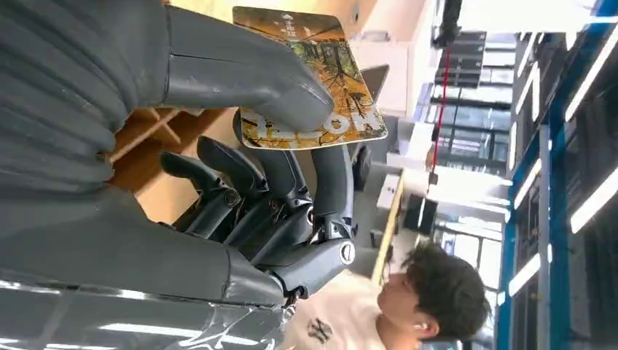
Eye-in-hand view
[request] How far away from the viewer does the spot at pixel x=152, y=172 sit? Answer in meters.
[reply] 0.264m from the camera.
